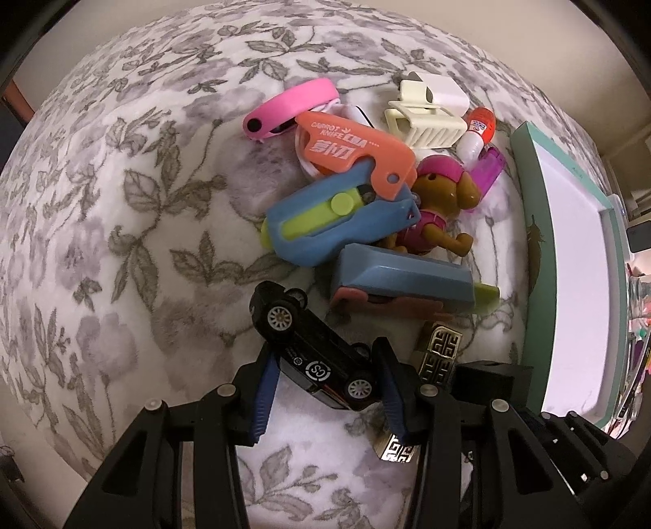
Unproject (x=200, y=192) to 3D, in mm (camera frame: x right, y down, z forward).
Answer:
(-77, -54, 136)

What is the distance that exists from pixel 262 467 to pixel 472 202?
0.19 m

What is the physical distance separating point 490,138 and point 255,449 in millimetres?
279

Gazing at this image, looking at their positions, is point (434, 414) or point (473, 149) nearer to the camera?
point (434, 414)

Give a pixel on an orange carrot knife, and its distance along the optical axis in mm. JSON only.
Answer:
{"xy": [354, 148], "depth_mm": 102}

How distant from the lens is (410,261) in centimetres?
9.5

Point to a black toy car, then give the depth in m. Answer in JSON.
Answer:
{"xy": [313, 353], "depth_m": 0.097}

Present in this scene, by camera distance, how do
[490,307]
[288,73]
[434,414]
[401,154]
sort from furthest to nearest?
[288,73] → [490,307] → [401,154] → [434,414]

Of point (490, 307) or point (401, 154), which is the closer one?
point (401, 154)

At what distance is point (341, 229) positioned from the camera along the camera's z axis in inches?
4.23

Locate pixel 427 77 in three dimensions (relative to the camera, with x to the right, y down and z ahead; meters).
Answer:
(0.085, -0.165, 0.142)

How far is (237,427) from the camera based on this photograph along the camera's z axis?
6.4 cm

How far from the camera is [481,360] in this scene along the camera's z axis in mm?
133

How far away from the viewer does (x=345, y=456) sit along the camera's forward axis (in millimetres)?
118

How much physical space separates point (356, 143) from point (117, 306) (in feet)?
0.55

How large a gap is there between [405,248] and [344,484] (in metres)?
0.14

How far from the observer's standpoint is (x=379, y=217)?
0.10 meters

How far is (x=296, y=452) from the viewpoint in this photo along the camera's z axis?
11.6 cm

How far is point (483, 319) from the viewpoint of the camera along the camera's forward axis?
0.14m
